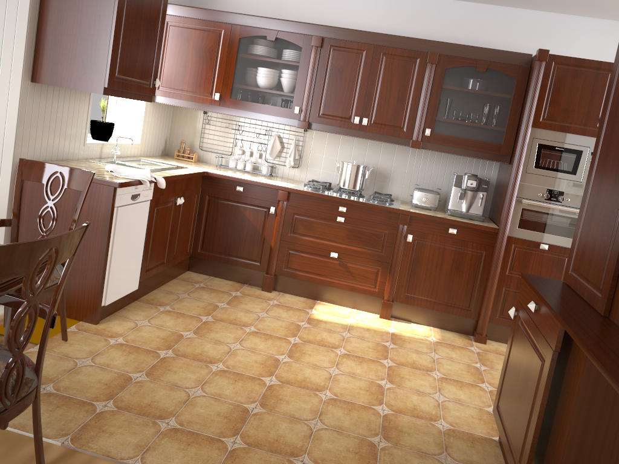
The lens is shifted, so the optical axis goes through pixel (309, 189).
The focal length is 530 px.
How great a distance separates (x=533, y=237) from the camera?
3687 millimetres

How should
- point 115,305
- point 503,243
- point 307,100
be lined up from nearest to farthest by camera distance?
1. point 115,305
2. point 503,243
3. point 307,100

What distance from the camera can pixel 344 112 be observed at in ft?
13.0

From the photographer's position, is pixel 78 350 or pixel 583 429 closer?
pixel 583 429

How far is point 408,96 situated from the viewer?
12.7 feet

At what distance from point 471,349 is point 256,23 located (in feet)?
9.21

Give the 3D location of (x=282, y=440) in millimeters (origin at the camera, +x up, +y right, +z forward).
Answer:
(-1028, -110, 2184)

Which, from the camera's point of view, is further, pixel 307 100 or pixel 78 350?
pixel 307 100

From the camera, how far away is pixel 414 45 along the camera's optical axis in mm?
3852

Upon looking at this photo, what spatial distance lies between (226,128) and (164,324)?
2003 millimetres

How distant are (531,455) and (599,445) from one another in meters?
0.24

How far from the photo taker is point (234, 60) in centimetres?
409

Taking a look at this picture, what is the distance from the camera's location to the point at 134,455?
194 cm

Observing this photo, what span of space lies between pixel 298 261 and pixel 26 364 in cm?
272

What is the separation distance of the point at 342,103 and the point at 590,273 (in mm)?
2298

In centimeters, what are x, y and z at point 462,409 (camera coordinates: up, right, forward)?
(-112, 78, 272)

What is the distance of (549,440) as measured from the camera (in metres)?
1.86

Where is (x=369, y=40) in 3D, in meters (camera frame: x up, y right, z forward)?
(1.09, 0.44, 3.91)

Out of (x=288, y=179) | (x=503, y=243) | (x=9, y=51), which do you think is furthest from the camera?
(x=288, y=179)

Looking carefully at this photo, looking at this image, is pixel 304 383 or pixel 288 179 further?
pixel 288 179

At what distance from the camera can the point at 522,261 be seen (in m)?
3.71

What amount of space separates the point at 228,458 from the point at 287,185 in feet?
7.55

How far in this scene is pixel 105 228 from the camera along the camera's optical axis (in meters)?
2.89
